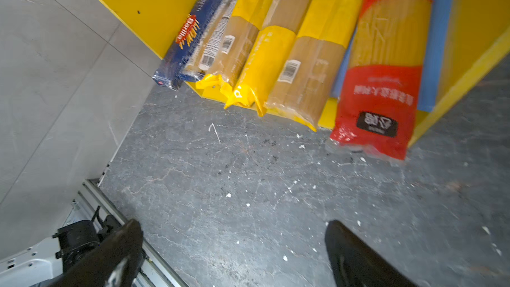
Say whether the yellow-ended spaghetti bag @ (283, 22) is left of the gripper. Nope.
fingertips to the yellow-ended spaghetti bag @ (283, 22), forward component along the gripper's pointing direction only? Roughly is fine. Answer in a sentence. Measured along the approach axis, the fingertips are short of the yellow-ended spaghetti bag @ (283, 22) by 31 cm.
